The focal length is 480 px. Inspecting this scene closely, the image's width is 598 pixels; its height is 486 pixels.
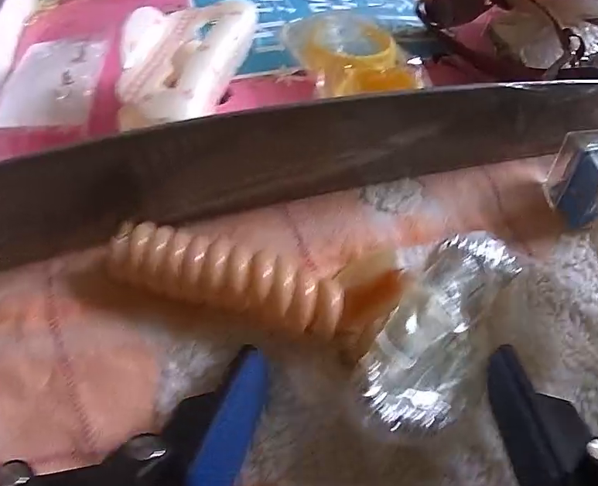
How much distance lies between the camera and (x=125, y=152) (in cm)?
11.3

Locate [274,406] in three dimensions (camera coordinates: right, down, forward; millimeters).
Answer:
(-7, 41, 116)

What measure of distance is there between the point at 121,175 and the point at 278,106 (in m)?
0.04

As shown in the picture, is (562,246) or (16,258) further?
(562,246)

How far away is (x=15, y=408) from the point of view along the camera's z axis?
10.7cm

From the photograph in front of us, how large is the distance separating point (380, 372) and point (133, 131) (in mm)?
81

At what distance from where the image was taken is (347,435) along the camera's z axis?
113mm

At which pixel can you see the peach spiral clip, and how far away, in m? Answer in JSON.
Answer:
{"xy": [227, 274], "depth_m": 0.115}

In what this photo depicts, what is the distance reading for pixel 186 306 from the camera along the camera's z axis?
0.13m

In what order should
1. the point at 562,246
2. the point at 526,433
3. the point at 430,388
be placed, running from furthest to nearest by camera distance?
the point at 562,246, the point at 430,388, the point at 526,433

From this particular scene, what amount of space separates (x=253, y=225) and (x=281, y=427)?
0.06 metres

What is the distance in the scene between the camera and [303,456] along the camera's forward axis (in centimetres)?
10.9

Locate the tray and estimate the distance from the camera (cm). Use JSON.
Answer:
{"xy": [219, 166], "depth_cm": 12.8}

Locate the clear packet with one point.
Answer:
(428, 337)

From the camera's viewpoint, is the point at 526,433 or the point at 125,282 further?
the point at 125,282

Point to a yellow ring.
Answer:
[348,63]

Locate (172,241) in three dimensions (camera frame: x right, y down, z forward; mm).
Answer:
(-32, 0, 117)

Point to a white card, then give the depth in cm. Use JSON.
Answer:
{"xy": [52, 88], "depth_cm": 16.0}

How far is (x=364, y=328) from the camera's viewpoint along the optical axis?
0.380ft

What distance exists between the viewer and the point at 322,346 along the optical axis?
12.5 centimetres

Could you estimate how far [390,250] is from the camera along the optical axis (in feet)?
0.46

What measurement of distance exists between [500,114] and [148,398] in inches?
5.33
